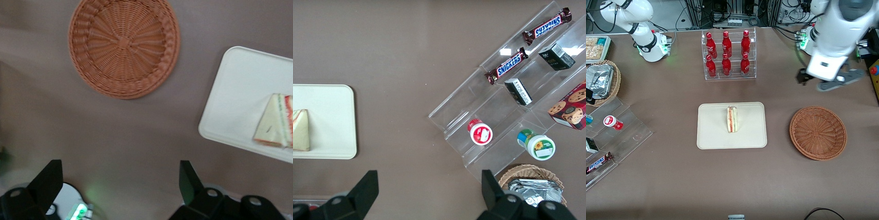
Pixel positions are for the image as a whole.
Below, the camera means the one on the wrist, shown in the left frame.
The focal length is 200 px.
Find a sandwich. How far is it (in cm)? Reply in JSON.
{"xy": [277, 122], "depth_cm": 53.7}
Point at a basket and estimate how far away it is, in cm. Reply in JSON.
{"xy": [124, 39], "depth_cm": 54.2}
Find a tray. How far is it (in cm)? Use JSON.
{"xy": [238, 96], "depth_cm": 54.0}
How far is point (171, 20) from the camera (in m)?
0.47
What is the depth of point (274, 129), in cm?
54.3
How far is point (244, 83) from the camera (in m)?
0.53
